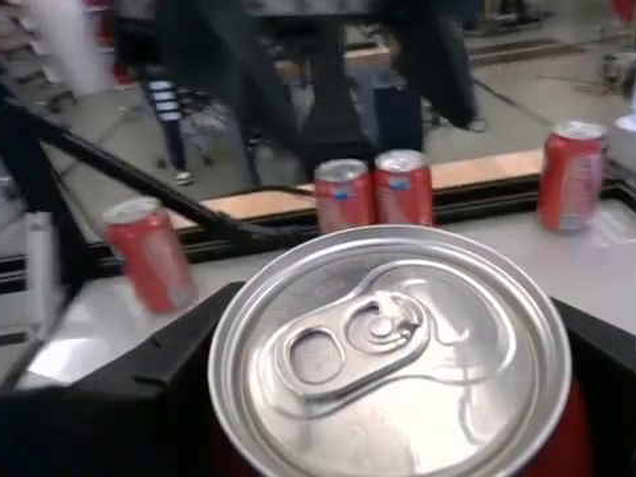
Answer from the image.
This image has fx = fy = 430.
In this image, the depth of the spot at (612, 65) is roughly 2992 mm.
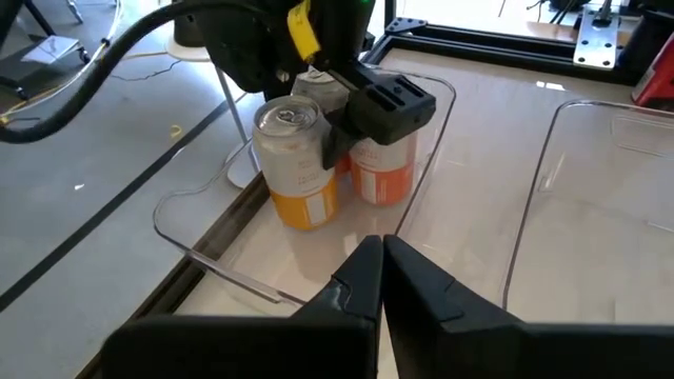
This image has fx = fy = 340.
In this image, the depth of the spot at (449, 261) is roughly 320 mm.
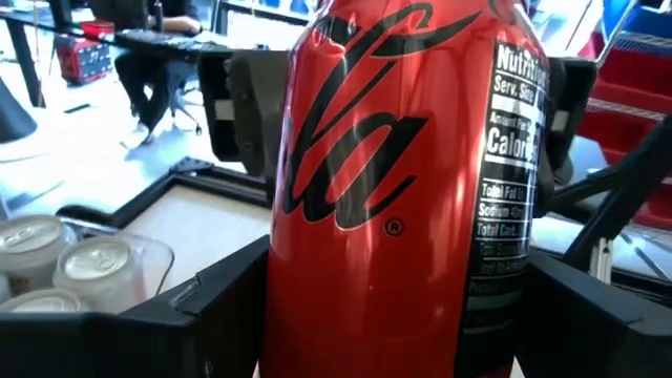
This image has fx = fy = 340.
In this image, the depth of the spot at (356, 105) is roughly 73 mm.
